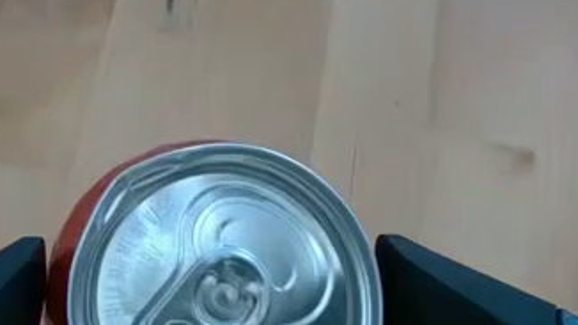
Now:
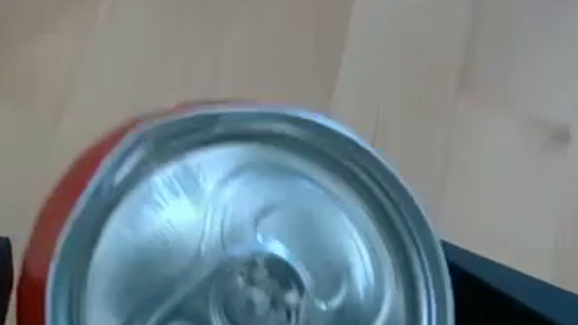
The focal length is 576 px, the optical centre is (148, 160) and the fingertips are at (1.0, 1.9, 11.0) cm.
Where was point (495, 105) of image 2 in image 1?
[462, 134]
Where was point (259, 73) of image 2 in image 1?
[244, 118]
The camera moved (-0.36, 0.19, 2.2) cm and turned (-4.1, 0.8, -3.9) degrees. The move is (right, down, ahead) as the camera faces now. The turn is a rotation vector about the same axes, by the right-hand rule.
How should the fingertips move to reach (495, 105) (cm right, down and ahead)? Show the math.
Match in image 1: (462, 134)
Lens distortion: small
Without the rotation = (462, 134) rotated by (4.1, -0.8, 3.9) degrees = (455, 114)
Shift in x = 455 - 495 = -40 px
Pixels from centre = 455 - 148 = 307 px
Depth = (focal length * move right - pixels from centre * move ahead) / shift = (576 * (-0.36) - 307 * 2.2) / (-40) = (-207.36 - 675.4) / (-40) = -882.76 / (-40) = 22.1 cm
Right of the camera ≈ 13.5 cm
Down from the camera ≈ -2.1 cm
From the fingertips = (right, down, depth) - fingertips = (13.5, -2.1, 22.1) - (1.0, 1.9, 11.0) = (12.5, -4.0, 11.1) cm
Between the fingers? no
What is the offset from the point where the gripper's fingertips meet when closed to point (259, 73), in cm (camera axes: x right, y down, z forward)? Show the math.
Match in image 1: (244, 118)
Lens distortion: small
Without the rotation = (244, 118) rotated by (4.1, -0.8, 3.9) degrees = (240, 83)
Shift in x = 240 - 259 = -19 px
Pixels from centre = 240 - 148 = 92 px
Depth = (focal length * move right - pixels from centre * move ahead) / shift = (576 * (-0.36) - 92 * 2.2) / (-19) = (-207.36 - 202.4) / (-19) = -409.76 / (-19) = 21.6 cm
Right of the camera = (x - centre x) * depth / focal length = (259 - 148) * 21.6 / 576 = 4.2 cm
Down from the camera = (y - centre y) * depth / focal length = (73 - 160) * 21.6 / 576 = -3.3 cm
From the fingertips = (right, down, depth) - fingertips = (4.2, -3.3, 21.6) - (1.0, 1.9, 11.0) = (3.2, -5.2, 10.6) cm
Between the fingers? no
